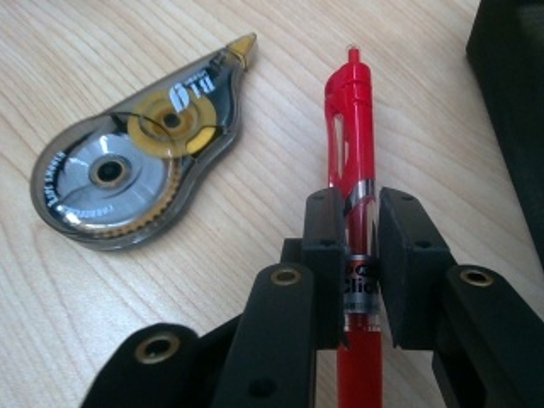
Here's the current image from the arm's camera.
### depth of the red pen seen at (349, 182)
Answer in cm. No need to be exact.
11

### What's the span of the correction tape dispenser seen at (131, 167) along its longest direction (cm)? No need to be exact.
7

### How far does the camera sit from the correction tape dispenser seen at (131, 167) (cm)? No need to be exact.
12

